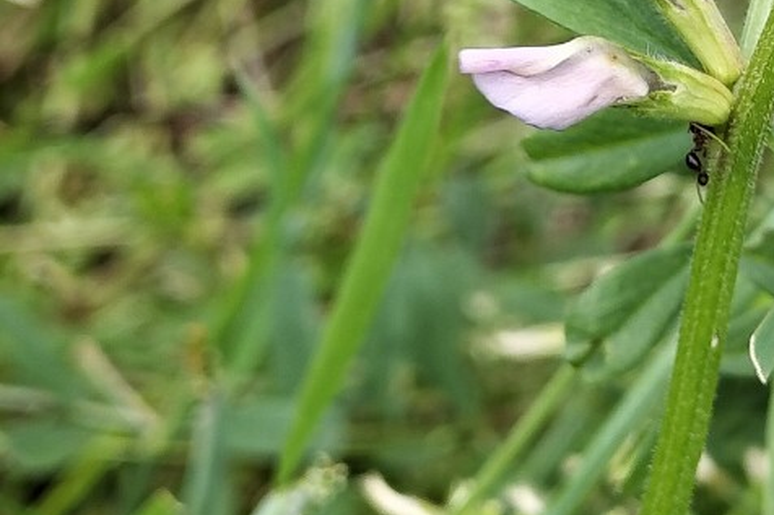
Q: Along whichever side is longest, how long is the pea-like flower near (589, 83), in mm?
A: approx. 17 millimeters
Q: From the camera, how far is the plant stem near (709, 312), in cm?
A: approx. 17.6 centimeters
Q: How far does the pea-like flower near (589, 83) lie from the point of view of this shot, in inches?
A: approx. 6.6 inches
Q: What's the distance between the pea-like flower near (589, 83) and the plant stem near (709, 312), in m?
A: approx. 0.018 meters
